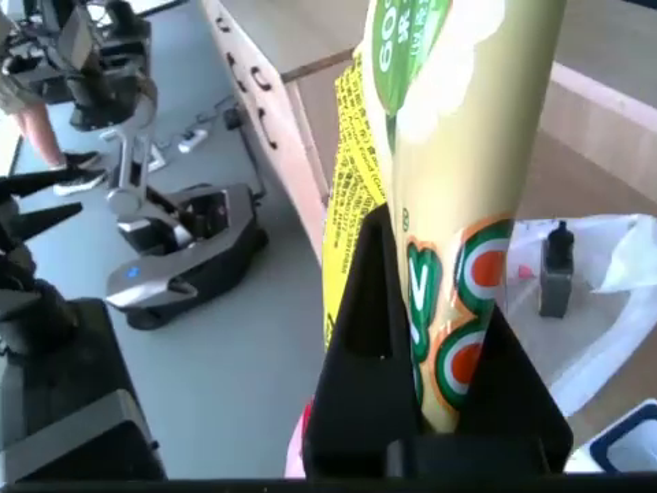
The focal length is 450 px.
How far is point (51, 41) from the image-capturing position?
96.6 centimetres

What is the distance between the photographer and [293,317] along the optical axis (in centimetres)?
154.8

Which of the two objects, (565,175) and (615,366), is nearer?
(615,366)

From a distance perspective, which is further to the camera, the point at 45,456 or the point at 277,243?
the point at 277,243

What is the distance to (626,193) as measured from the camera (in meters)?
0.640

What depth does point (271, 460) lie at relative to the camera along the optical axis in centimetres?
126.0

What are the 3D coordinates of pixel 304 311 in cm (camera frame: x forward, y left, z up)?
(154.9, 7.8, -22.3)

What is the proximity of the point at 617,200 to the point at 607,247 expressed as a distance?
208 mm

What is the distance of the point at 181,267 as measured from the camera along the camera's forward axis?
1545mm

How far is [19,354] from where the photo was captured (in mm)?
589

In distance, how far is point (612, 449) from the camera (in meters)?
0.421

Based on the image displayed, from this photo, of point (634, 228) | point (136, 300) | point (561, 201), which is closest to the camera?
point (634, 228)

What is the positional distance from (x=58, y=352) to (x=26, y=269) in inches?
4.54

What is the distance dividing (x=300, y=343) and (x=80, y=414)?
37.85 inches

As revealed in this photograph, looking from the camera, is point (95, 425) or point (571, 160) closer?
point (95, 425)

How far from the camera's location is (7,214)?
52.9 centimetres

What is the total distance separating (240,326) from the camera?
1585mm

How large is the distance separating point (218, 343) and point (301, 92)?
1.044 m

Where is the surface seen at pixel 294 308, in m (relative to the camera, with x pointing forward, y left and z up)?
(1.569, 0.112, -0.216)

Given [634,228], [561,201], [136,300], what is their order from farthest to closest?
[136,300]
[561,201]
[634,228]

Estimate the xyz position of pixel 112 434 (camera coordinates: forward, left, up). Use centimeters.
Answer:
(51.6, 23.9, -21.0)

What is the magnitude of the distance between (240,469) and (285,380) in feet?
0.890

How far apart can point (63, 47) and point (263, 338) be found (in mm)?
972
